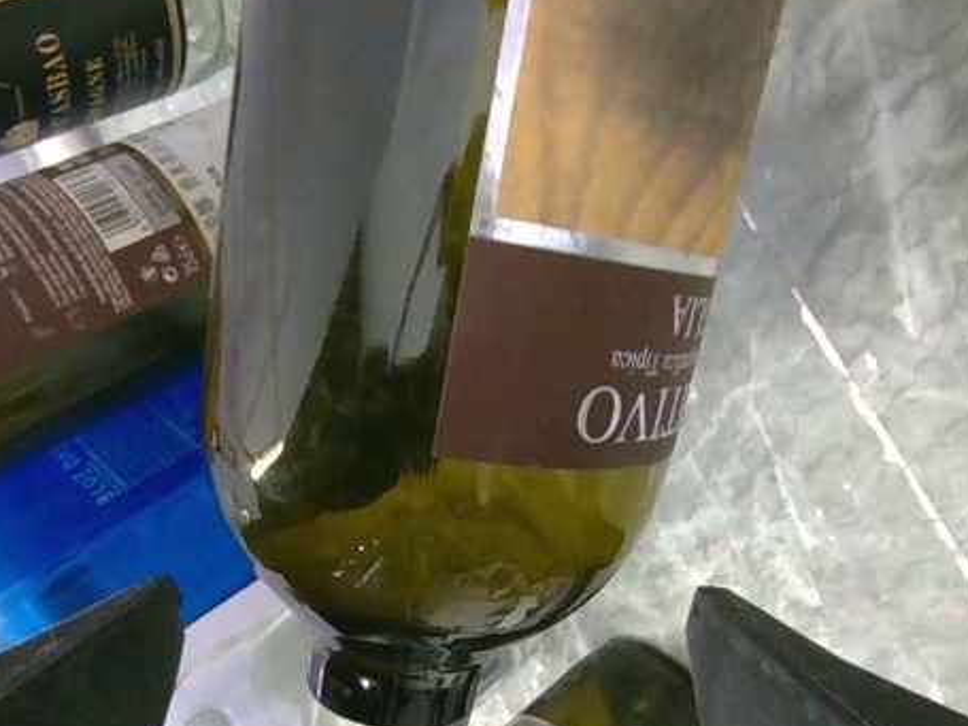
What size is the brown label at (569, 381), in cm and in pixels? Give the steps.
Physical size ~ 2.7 cm
Opposite edges: (556, 467), (590, 259)
Apparent size = sqrt((590 - 556)**2 + (467 - 259)**2) = 211 px
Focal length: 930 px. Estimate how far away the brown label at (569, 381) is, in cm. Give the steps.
Depth = focal length * physical size / apparent size = 930 * 2.7 / 211 = 11.9 cm
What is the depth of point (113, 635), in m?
0.119
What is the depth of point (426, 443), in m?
0.120
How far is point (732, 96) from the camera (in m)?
0.116
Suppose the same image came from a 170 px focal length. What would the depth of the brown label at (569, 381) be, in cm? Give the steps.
Depth = focal length * physical size / apparent size = 170 * 2.7 / 211 = 2.2 cm
